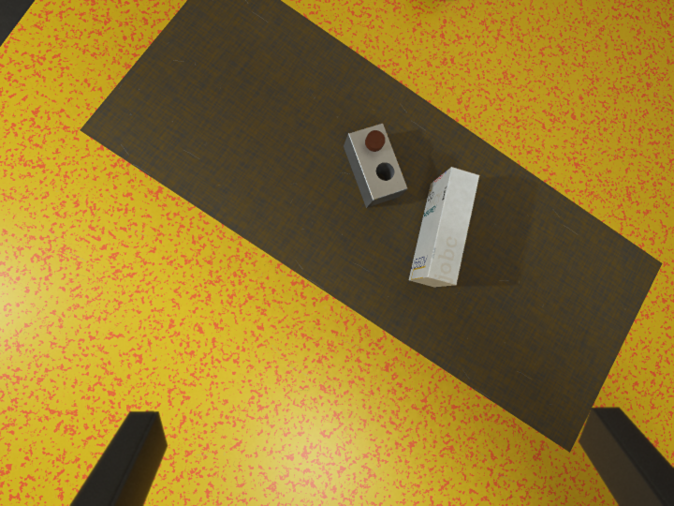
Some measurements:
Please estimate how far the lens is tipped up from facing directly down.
10°

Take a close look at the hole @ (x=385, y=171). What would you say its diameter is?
1.8 centimetres

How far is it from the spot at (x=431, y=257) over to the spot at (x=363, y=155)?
11.3 centimetres

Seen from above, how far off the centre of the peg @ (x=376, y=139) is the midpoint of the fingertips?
18.4 centimetres

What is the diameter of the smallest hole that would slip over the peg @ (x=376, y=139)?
1.8 centimetres

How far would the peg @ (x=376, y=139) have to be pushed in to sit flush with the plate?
0.8 centimetres

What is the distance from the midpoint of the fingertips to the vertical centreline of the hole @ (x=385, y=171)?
16.3 centimetres

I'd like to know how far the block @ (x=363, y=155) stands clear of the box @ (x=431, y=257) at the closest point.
2.9 centimetres

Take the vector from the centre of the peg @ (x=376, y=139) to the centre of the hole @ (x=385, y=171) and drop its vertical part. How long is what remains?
2.9 centimetres

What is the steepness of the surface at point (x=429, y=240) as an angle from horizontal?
90°

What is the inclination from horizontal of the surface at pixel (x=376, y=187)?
0°

